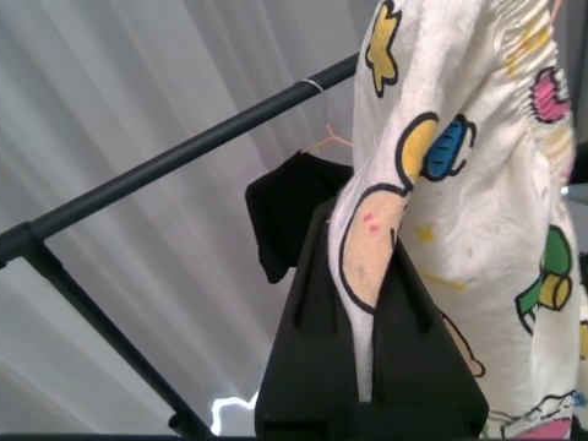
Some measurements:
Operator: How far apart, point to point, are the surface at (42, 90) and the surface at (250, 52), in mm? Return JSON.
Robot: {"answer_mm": 481}
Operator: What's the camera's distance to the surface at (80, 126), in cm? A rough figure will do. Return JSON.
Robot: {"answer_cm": 95}
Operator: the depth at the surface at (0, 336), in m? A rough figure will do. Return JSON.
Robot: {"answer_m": 1.08}
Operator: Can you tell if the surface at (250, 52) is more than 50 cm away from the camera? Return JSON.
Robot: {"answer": true}
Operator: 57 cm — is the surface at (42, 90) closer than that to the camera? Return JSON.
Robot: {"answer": false}
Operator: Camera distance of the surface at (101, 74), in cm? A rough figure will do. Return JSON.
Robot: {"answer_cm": 92}
